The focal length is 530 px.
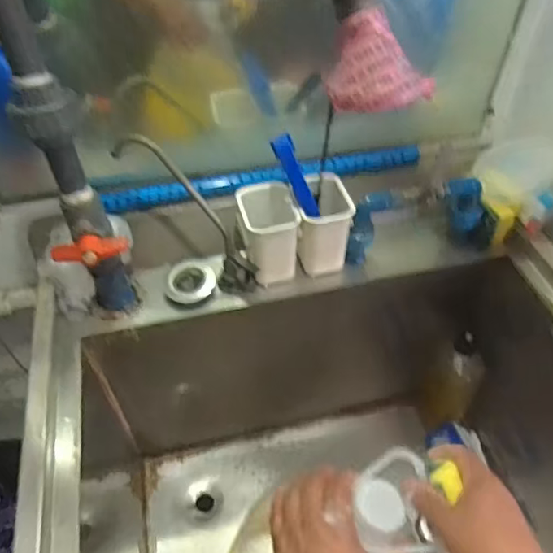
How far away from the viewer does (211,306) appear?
733 millimetres

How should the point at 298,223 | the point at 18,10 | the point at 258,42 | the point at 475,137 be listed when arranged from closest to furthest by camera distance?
the point at 18,10 < the point at 298,223 < the point at 475,137 < the point at 258,42

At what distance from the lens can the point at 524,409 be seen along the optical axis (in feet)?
2.939

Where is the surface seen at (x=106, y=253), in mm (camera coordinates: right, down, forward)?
(-196, -27, 608)

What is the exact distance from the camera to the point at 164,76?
112.1 cm

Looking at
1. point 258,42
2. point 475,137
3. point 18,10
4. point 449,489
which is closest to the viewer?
point 449,489

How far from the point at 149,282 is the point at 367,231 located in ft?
1.021

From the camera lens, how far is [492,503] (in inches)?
15.90

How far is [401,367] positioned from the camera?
1066mm

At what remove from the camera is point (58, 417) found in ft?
1.990

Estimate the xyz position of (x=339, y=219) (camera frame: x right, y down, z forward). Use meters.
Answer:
(0.082, -0.073, 0.683)

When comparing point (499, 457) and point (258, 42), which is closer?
point (499, 457)

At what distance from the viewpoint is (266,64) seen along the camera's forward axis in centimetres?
110.6

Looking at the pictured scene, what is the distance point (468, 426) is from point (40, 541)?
73.9 cm

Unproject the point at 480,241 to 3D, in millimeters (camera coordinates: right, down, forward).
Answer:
(295, -50, 765)

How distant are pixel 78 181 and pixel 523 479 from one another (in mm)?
861

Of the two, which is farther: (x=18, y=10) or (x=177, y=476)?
(x=177, y=476)

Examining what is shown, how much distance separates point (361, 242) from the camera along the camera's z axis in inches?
28.75

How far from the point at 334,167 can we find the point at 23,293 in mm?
519

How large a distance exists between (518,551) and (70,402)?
1.595 ft

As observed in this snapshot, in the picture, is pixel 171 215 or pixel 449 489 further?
pixel 171 215

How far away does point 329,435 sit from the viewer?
0.977m

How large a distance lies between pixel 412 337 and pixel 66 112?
756 millimetres
